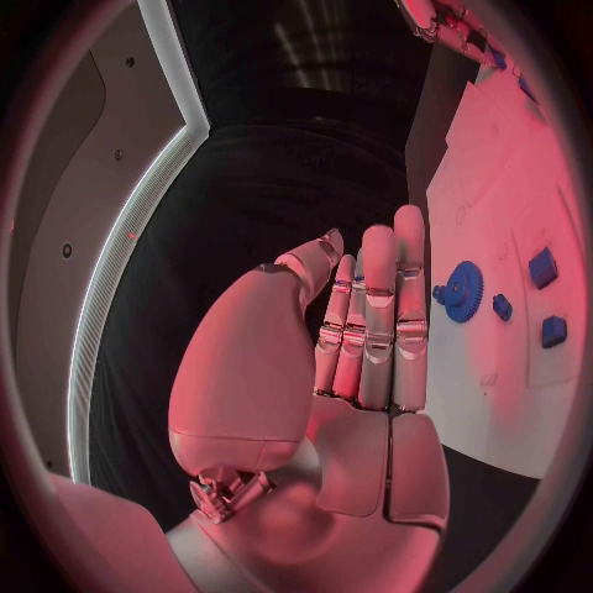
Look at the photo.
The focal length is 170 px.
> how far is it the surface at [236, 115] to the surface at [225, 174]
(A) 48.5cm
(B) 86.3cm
(A) 48.5cm
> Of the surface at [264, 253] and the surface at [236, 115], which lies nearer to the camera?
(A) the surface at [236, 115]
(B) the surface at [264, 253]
(B) the surface at [264, 253]
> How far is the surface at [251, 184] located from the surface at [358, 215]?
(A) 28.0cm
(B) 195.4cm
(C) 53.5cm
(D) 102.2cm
(C) 53.5cm
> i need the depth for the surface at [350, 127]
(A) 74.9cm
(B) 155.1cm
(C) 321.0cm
(A) 74.9cm
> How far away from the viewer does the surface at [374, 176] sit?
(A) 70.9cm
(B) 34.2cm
(A) 70.9cm
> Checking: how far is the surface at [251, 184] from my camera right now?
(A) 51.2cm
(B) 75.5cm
(B) 75.5cm
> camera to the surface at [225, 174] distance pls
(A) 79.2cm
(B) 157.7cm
(A) 79.2cm
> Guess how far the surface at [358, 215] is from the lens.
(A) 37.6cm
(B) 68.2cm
(B) 68.2cm
